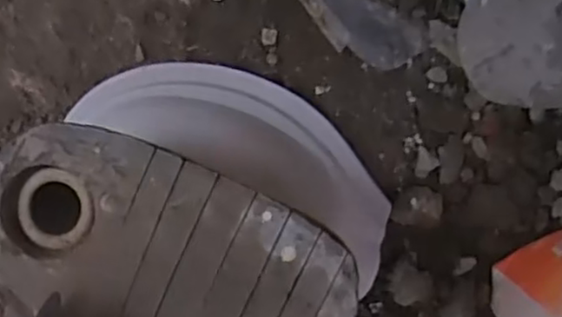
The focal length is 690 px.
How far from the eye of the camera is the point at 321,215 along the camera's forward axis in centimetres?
80.1

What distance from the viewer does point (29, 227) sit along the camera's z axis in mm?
599

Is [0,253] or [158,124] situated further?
[158,124]

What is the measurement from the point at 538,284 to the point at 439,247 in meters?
0.13

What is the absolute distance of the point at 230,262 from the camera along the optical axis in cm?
57.5

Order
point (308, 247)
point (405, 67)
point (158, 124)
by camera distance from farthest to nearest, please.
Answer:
point (405, 67), point (158, 124), point (308, 247)

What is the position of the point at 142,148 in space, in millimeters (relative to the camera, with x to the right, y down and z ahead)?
(-115, -8, 571)

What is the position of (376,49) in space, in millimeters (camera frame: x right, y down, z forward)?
(119, -135, 861)

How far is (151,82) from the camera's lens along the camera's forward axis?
82.5cm

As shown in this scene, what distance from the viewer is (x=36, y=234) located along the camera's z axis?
0.60 metres

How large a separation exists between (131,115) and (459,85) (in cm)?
40.4

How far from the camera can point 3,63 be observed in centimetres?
89.5

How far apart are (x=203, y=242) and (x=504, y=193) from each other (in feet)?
1.50

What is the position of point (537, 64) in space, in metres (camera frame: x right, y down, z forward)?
(0.301, -0.110, 0.816)

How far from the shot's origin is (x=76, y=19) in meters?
0.88

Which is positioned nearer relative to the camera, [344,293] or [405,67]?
[344,293]

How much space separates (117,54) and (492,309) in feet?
1.89

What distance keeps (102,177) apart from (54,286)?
10.7 cm

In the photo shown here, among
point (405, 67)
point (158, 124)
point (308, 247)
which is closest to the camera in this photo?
point (308, 247)

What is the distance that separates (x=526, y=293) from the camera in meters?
0.80

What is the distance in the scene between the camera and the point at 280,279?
1.877ft

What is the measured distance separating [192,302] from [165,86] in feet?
1.04

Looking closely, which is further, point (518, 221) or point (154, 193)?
point (518, 221)
